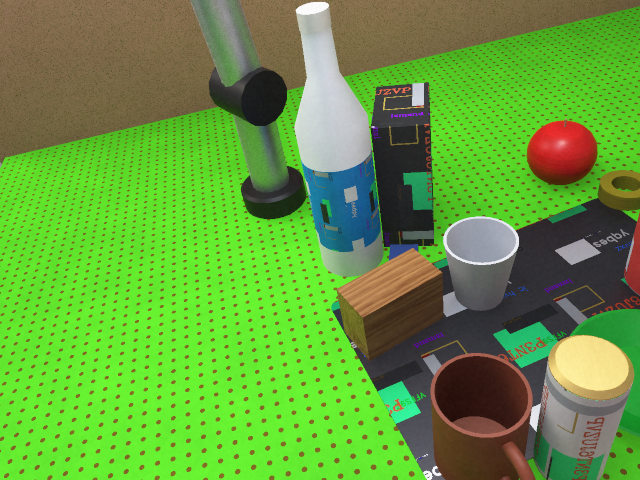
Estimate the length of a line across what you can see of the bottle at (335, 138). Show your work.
Actual size ≈ 7.1 cm
Edge pixels: (298, 144), (369, 134)
Apparent size = √((369 - 298)² + (144 - 134)²) = 72 px
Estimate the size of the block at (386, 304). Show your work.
Actual size ≈ 11.5 cm
Edge pixels: (345, 329), (441, 273)
Apparent size = √((441 - 345)² + (329 - 273)²) = 111 px
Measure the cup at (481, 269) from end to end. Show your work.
Actual size ≈ 9.7 cm
Edge pixels: (481, 217), (481, 310)
Apparent size = 310 - 217 = 93 px
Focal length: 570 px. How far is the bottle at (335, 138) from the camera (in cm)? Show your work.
Distance = focal length × actual size / apparent size = 570 × 7.1 / 72 = 56.2 cm
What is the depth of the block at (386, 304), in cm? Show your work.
Distance = focal length × actual size / apparent size = 570 × 11.5 / 111 = 59.1 cm
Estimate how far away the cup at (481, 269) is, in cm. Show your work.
Distance = focal length × actual size / apparent size = 570 × 9.7 / 93 = 59.5 cm
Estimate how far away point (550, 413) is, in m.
0.407
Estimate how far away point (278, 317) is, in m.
0.643
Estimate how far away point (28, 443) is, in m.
0.568
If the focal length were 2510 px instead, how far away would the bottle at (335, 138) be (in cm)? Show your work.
Distance = focal length × actual size / apparent size = 2510 × 7.1 / 72 = 247.5 cm
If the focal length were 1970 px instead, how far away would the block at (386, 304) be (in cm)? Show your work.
Distance = focal length × actual size / apparent size = 1970 × 11.5 / 111 = 204.1 cm
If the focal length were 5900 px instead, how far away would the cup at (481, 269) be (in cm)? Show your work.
Distance = focal length × actual size / apparent size = 5900 × 9.7 / 93 = 615.4 cm
